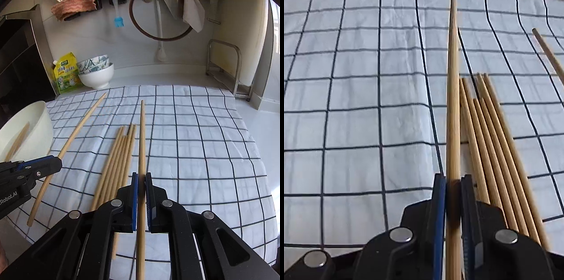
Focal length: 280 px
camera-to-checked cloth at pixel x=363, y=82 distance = 25.2cm
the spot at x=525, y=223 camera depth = 18.7cm
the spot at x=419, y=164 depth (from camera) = 21.1cm
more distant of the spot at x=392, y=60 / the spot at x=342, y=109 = the spot at x=392, y=60
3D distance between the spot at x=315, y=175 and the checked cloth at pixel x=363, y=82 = 10.0cm
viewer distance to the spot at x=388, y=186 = 20.1cm
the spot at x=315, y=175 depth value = 20.1cm
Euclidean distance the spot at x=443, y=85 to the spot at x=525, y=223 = 14.7cm
